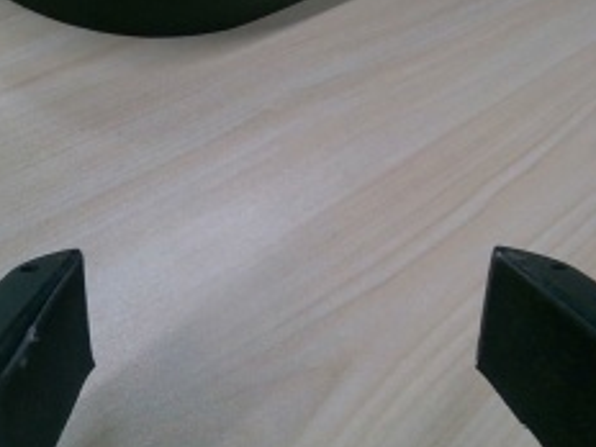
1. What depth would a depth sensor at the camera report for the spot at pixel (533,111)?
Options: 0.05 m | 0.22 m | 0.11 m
0.22 m
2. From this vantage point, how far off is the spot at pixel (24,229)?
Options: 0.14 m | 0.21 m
0.14 m
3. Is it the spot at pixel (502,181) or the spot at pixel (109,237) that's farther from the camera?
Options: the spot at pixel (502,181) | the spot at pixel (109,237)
the spot at pixel (502,181)
